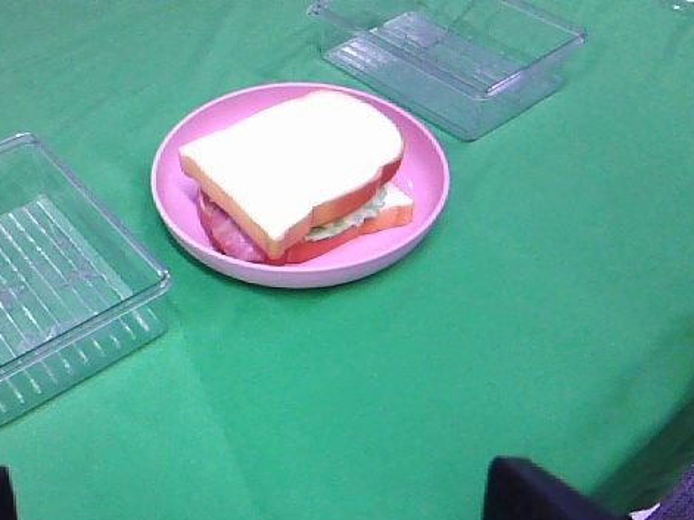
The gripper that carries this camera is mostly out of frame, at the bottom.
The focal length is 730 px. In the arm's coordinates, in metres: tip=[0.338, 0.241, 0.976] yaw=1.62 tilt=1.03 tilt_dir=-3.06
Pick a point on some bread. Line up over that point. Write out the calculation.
Bread: at (310, 158)
Going straight down, the gripper lands: below the picture
Gap right in the picture ≈ 0.037 m
Gap up in the picture ≈ 0.342 m
Picture right, in the arm's axes = (cos(yaw), sin(yaw)) = (cos(1.62), sin(1.62)) = (-0.049, 0.999)
Picture up, in the arm's axes = (-sin(yaw), cos(yaw)) = (-0.999, -0.049)
Move = gap right · picture right + gap up · picture up = 0.037 · (-0.049, 0.999) + 0.342 · (-0.999, -0.049) = (-0.343, 0.020) m
New position = tip + move = (0.338, 0.241) + (-0.343, 0.020) = (-0.005, 0.261) m
Length of the move = √((-0.343)² + 0.020²) = 0.344 m
Already lined up (within 0.02 m)? 0.344 ≥ 0.02, so no
